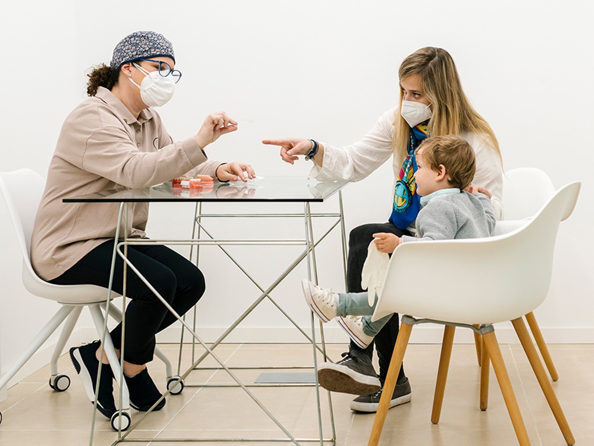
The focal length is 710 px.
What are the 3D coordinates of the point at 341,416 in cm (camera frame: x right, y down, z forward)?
(14, 62, 225)

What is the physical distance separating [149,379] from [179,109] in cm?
134

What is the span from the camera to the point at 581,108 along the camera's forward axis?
300 cm

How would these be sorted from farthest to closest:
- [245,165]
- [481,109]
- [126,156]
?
[481,109]
[245,165]
[126,156]

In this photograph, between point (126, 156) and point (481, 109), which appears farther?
point (481, 109)

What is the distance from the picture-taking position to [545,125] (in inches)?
119

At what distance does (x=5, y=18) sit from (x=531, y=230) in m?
1.98

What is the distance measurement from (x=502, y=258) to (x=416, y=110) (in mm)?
828

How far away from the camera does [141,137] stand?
2.41m

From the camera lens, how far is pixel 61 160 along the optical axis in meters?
2.19

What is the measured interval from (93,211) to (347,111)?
4.35 feet

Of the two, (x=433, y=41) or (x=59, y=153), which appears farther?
(x=433, y=41)

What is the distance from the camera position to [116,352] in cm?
230

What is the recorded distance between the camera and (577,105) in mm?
2996

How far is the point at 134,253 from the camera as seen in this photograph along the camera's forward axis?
218cm

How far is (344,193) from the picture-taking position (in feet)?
10.3

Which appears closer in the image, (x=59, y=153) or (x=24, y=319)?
(x=59, y=153)

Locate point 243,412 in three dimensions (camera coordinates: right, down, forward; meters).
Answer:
(-0.18, 0.62, 2.32)

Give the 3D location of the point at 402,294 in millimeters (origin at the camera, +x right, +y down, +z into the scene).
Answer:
(260, 175, 1736)

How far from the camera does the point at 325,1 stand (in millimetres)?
3071

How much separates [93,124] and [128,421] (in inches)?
35.3

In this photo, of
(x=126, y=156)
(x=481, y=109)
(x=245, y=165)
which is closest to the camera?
(x=126, y=156)

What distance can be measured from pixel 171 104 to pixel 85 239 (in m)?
1.17
